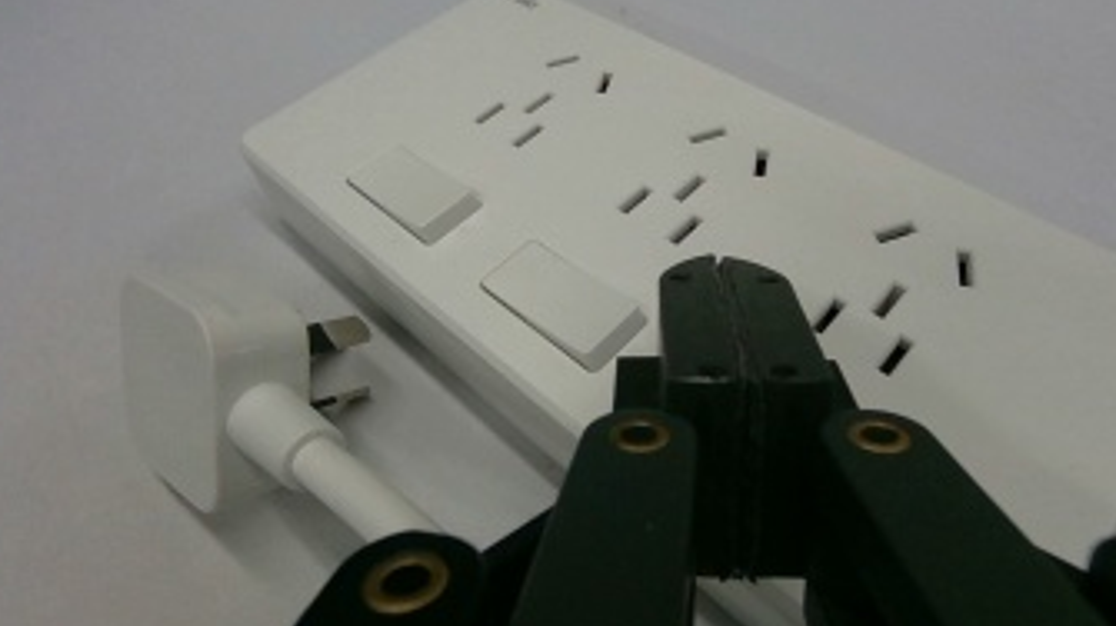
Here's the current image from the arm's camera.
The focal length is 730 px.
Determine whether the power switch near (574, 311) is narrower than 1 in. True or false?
true
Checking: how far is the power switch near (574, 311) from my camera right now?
approximately 124 mm
